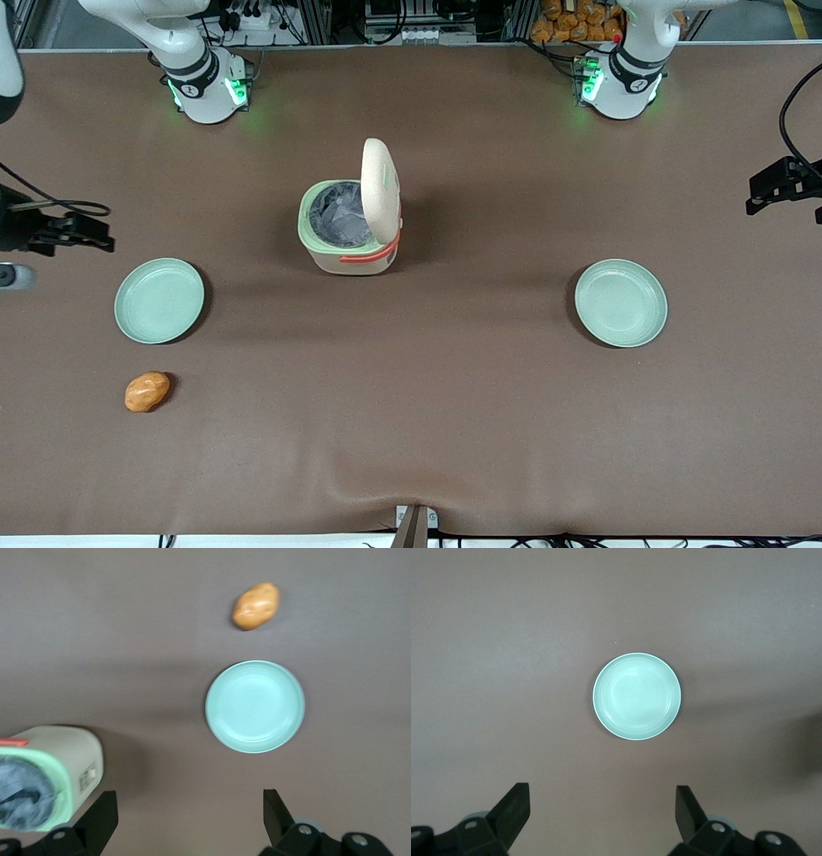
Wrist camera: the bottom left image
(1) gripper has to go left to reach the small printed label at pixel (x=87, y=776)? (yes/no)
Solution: yes
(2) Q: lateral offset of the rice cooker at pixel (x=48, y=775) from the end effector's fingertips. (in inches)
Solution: left 10.4
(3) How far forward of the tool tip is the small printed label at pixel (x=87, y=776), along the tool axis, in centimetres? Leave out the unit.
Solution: 32.5
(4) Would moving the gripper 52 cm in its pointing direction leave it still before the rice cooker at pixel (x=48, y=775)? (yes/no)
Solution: no
